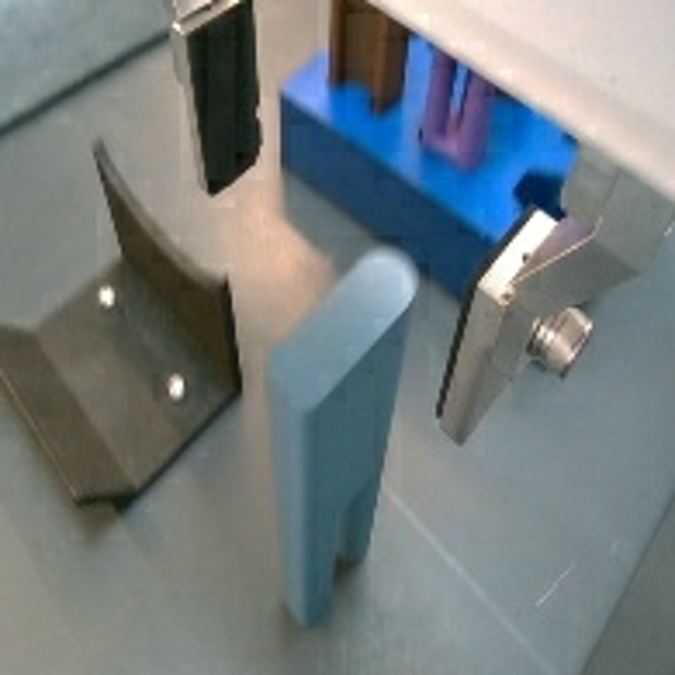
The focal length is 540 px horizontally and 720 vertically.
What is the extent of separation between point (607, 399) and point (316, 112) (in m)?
0.235

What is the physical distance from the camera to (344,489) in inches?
7.93

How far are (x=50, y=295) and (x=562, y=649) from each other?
0.347m

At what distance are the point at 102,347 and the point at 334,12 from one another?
8.74 inches

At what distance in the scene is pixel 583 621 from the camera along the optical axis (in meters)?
0.272

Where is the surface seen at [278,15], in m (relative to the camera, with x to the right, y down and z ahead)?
(-0.058, -0.236, 0.535)

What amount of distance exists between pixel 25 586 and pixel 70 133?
11.41 inches

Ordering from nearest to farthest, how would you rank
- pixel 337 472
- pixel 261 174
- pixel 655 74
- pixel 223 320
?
1. pixel 655 74
2. pixel 337 472
3. pixel 223 320
4. pixel 261 174

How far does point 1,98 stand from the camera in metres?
0.433

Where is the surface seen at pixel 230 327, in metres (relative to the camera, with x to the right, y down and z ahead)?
(-0.058, -0.004, 0.289)

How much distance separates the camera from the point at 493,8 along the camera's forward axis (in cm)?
7.8

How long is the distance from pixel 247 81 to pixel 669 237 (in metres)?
0.376

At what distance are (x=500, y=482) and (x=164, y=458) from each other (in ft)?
0.620

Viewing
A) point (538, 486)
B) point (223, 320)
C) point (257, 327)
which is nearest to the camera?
point (223, 320)

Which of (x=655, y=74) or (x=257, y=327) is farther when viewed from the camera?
(x=257, y=327)

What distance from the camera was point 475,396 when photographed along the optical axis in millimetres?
125

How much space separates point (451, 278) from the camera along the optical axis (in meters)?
0.363

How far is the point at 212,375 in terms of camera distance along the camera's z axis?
0.324 m

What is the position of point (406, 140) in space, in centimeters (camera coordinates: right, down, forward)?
(4.6, -9.8, 36.7)

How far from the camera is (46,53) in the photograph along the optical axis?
451 millimetres

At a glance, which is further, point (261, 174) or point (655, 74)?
point (261, 174)

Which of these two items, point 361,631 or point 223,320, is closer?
point 361,631

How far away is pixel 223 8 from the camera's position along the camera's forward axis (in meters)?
0.131
